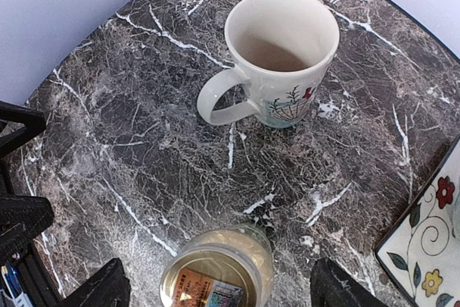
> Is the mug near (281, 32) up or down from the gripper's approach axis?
up
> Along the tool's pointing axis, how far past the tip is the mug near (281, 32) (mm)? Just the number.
194
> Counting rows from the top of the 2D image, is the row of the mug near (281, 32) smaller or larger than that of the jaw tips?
Smaller
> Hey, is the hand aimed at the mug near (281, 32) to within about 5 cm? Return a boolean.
False
